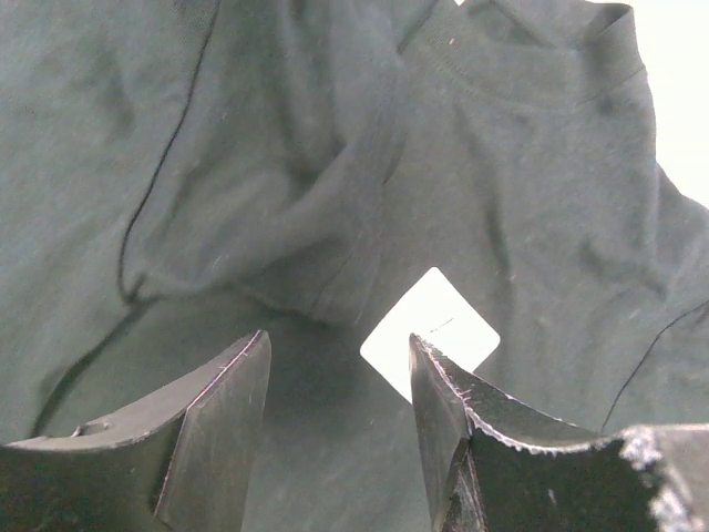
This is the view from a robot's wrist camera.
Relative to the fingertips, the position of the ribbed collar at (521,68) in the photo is higher.
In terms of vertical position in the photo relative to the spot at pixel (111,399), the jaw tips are further up.
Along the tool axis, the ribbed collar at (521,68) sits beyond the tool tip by 12.9 cm.
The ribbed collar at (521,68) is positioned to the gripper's right.
